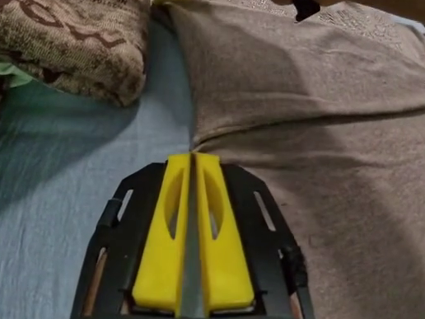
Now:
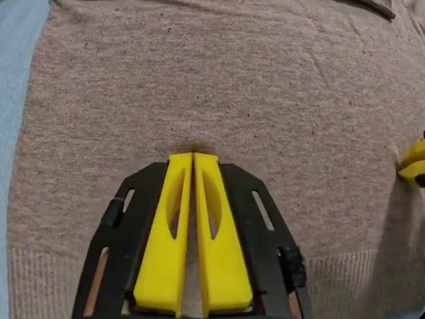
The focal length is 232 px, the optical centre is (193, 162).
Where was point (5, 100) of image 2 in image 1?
out of view
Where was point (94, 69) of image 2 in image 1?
[332, 270]
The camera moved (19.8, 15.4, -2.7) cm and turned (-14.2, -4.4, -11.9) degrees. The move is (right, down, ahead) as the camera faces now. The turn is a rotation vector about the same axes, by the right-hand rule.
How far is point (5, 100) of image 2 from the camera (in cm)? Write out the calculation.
Same point in image 1: out of view, so can't triangulate
Depth by eye: about 18.9 cm
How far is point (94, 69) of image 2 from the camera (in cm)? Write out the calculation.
Same point in image 1: (332, 270)
Lens distortion: too large to triangulate
Depth by eye: about 19.2 cm
